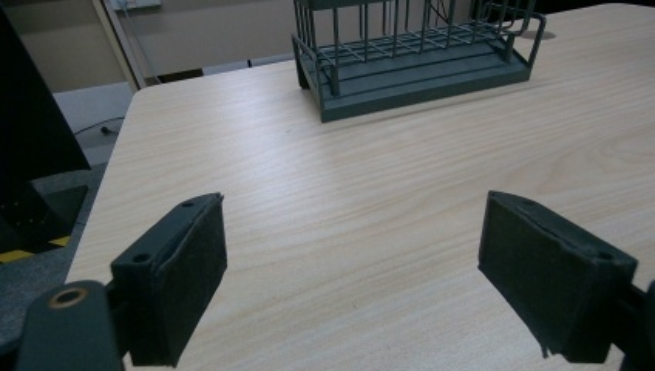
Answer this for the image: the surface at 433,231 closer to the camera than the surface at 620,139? yep
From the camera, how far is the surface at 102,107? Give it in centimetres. 192.2
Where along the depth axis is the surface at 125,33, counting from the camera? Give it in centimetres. 133.3
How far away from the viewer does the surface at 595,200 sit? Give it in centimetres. 20.7
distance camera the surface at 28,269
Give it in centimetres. 107.9
